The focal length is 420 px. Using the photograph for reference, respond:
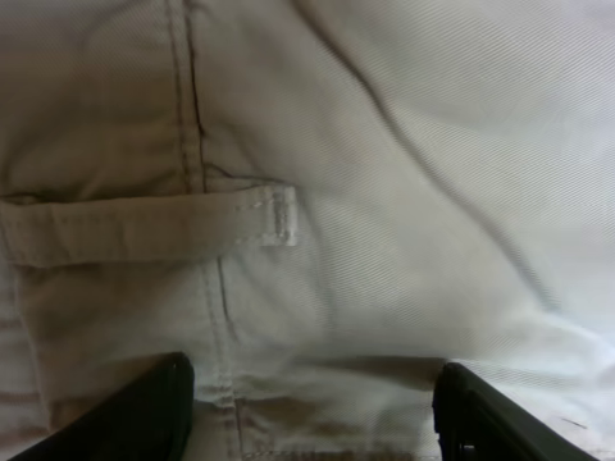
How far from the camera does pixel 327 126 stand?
8.5cm

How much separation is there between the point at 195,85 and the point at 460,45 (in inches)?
2.11

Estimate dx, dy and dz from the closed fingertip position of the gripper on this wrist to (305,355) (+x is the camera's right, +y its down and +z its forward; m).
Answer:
(-0.002, -0.005, 0.000)

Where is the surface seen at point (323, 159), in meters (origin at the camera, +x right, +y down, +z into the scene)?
(0.003, -0.015, 0.087)

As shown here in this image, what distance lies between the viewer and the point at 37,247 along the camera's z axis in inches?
3.38

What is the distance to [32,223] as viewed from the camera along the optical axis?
3.36 inches

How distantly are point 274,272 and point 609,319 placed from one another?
80 mm

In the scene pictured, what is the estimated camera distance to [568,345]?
0.097 metres

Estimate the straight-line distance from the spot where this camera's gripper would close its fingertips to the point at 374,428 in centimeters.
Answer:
2.1

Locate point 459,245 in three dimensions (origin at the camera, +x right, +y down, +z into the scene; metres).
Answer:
(0.033, 0.003, 0.091)

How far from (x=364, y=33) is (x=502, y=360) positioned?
0.079 meters

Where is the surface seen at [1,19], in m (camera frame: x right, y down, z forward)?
(-0.057, -0.039, 0.078)

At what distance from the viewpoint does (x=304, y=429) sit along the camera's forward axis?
0.099m

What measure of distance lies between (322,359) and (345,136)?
0.165ft

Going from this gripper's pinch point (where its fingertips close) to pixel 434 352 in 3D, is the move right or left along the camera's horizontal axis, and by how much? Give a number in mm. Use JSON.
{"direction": "right", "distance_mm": 29}

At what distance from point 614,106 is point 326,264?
70 mm

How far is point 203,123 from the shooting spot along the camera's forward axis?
0.279 feet

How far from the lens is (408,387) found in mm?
99

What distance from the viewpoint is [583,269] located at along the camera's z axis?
0.093 meters

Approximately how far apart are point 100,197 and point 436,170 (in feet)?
0.230

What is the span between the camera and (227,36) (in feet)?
0.270
